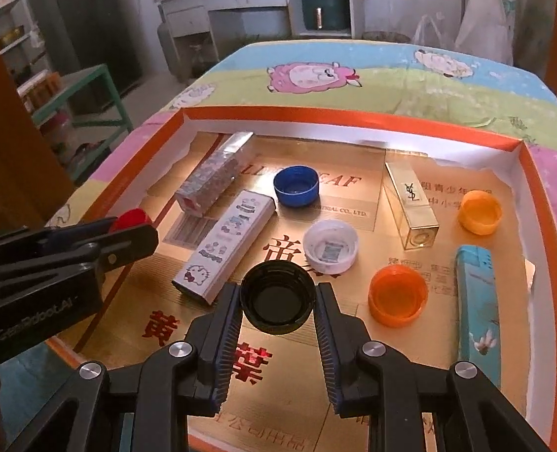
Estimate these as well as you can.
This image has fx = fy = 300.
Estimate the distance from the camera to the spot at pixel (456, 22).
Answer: Maybe 49.4 inches.
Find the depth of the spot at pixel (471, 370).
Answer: It's roughly 2.4 inches from the lens.
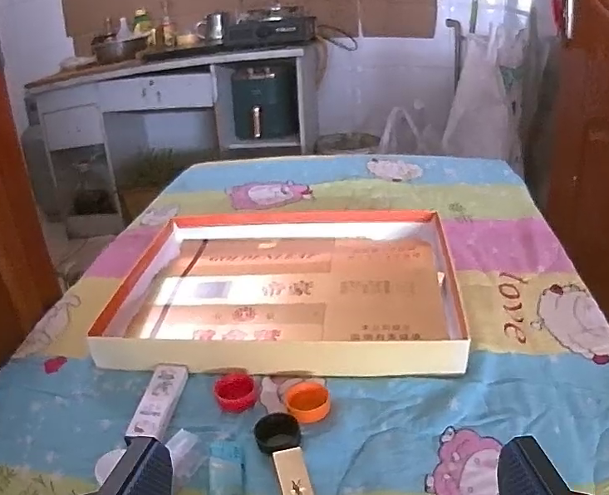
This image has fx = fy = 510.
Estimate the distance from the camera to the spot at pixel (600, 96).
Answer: Maybe 34.4 inches.
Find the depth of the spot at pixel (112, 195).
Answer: It's roughly 84.5 inches from the lens.
